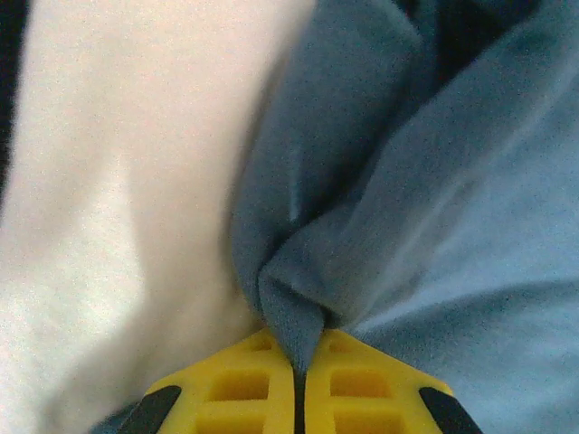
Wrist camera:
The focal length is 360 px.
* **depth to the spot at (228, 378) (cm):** 7.0
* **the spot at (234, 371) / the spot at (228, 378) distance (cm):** 0.2
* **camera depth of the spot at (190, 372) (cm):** 6.8
